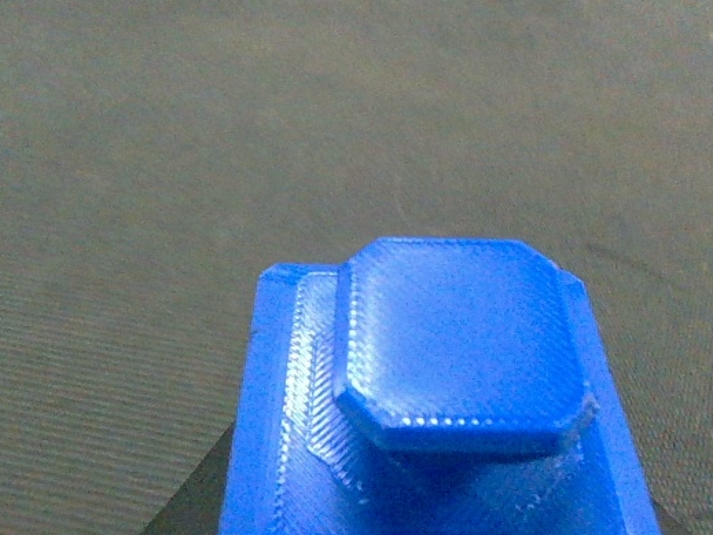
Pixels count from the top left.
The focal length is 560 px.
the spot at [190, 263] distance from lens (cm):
21.8
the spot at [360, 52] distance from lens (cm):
35.8
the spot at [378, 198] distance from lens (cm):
25.0
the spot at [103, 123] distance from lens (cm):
28.8
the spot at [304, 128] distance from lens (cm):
29.0
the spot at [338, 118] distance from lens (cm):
29.8
